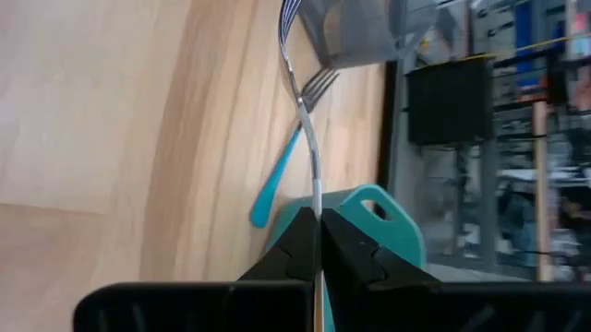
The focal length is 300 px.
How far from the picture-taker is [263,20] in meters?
0.26

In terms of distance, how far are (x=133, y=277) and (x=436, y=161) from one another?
2.87m

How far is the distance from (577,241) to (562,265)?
0.18 metres

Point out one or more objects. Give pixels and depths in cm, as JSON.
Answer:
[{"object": "blue-handled fork", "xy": [266, 202], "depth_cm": 25.1}]

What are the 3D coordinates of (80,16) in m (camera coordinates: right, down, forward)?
(-0.116, -0.083, 0.162)

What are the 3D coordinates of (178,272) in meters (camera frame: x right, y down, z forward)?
(-0.075, 0.069, 0.196)

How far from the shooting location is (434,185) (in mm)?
2699

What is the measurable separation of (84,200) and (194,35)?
129 mm

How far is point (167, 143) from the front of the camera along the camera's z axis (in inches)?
7.64

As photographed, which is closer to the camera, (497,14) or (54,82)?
(54,82)

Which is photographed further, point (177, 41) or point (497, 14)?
point (497, 14)

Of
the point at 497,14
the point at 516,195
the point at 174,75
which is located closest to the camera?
the point at 174,75

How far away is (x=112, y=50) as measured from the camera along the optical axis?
6.79 inches

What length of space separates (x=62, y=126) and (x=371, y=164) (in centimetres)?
31.7

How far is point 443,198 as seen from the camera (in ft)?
8.73

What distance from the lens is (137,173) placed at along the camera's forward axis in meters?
0.18

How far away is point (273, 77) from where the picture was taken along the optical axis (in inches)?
10.41

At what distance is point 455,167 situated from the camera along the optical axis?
2.59 meters
